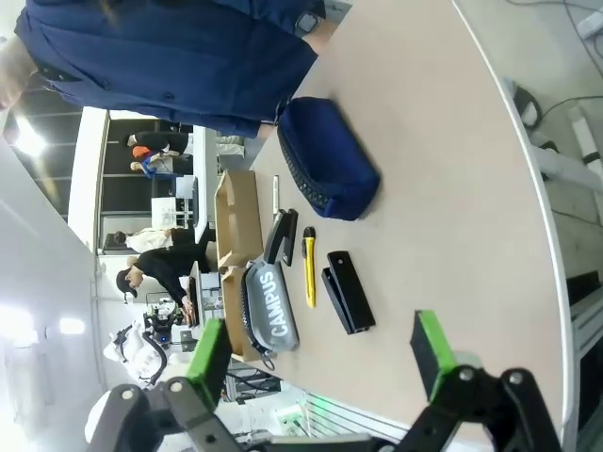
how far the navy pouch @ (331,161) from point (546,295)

12.1 inches

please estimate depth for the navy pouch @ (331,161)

17.3 inches

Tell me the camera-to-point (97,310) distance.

195.5 inches

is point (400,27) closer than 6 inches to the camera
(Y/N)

N

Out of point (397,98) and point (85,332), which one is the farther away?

point (85,332)

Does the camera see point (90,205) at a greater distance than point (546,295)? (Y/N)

Y

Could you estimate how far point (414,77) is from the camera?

13.7 inches

